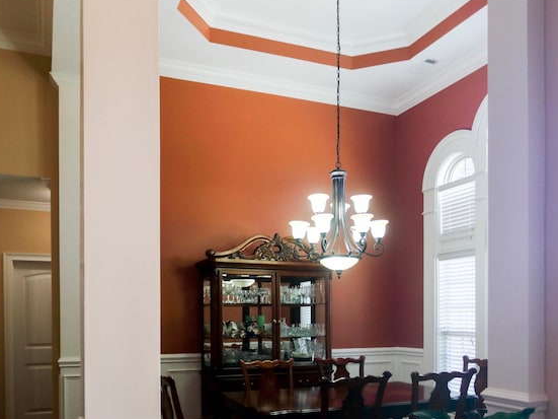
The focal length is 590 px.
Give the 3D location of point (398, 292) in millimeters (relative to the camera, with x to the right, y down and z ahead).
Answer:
(1262, 877, 6288)

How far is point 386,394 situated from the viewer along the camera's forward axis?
4.45m

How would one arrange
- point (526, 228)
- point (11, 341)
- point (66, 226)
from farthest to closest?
point (11, 341), point (66, 226), point (526, 228)

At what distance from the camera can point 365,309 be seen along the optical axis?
6.20 meters

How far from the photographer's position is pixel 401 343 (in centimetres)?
619

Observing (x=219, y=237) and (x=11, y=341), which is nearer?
(x=219, y=237)

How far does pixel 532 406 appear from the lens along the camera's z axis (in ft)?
8.22

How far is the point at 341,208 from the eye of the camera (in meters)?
4.42

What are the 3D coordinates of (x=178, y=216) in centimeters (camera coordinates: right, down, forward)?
(-93, 7, 551)

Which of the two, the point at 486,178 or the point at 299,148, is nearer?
the point at 486,178

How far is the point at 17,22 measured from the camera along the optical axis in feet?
15.5

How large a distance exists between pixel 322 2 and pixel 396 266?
284 cm

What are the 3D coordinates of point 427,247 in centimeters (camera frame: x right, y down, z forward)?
(145, 37, 581)

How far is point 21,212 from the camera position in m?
7.25

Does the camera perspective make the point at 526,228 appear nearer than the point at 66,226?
Yes

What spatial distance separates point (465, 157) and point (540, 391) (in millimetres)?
3242

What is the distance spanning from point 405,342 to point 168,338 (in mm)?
2436

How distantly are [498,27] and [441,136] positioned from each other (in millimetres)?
2975

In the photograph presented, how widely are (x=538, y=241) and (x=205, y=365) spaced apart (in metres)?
3.49

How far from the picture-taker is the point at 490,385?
2733 mm

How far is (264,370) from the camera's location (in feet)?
15.5

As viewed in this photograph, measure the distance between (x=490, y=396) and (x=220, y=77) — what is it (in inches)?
160

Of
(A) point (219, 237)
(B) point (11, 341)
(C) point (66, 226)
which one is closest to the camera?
(C) point (66, 226)
